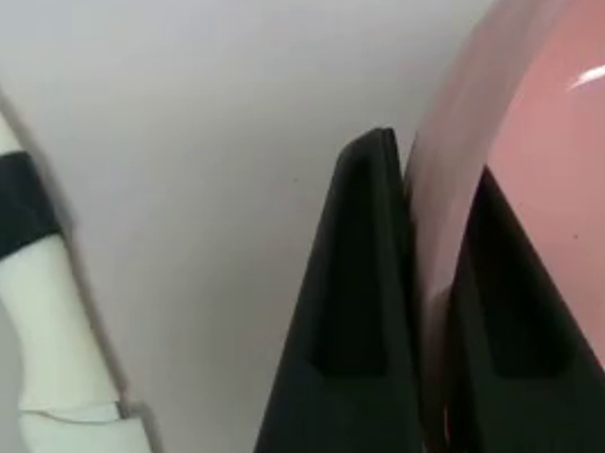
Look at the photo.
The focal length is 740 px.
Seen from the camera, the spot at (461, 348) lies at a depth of 8 cm.
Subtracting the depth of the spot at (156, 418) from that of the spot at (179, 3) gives 4 cm.
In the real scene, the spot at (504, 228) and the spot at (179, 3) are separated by 19 cm, point to point.
